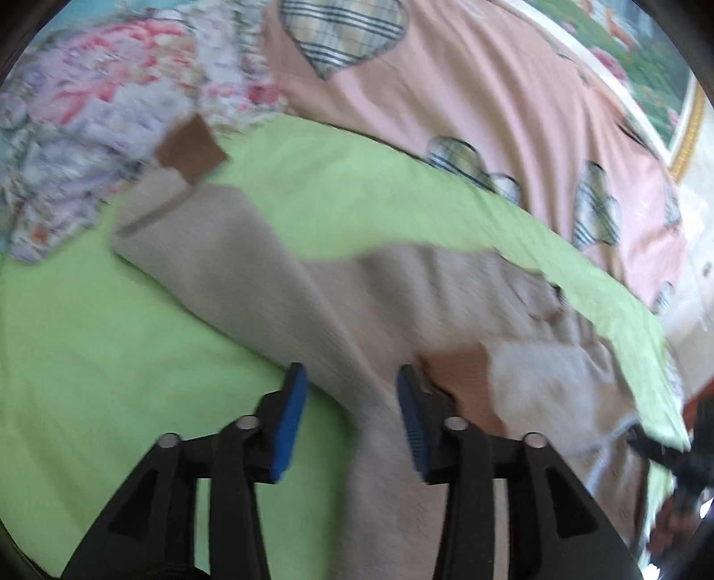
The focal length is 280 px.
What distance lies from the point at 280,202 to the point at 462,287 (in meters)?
0.20

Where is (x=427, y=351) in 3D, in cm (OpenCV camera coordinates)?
(5.7, 3.9, 19.7)

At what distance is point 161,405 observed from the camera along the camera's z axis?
0.12 metres

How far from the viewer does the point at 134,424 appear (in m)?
0.10

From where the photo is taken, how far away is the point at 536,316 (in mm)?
282

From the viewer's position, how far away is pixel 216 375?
14.1 cm

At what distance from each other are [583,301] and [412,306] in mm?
406

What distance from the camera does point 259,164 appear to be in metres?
0.28

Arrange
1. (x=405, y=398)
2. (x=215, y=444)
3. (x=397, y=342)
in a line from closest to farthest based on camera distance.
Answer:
1. (x=215, y=444)
2. (x=405, y=398)
3. (x=397, y=342)

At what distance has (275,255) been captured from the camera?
0.17m

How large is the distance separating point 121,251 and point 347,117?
0.37 meters

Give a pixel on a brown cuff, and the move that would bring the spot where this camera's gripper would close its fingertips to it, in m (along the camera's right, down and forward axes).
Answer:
(192,152), offset (-0.169, -0.191, 0.096)

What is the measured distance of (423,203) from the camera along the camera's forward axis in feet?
1.08

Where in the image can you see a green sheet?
(89,357)

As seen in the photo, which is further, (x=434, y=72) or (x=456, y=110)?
(x=456, y=110)

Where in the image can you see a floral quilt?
[80, 112]

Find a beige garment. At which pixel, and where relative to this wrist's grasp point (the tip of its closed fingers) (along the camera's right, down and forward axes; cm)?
(277, 277), offset (-4.4, -4.8, 2.8)

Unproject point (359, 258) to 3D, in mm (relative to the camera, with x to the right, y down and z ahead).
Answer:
(7, -35, 233)

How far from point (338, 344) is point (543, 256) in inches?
17.12

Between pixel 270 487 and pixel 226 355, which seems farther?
pixel 226 355

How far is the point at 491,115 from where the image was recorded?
31.8 cm
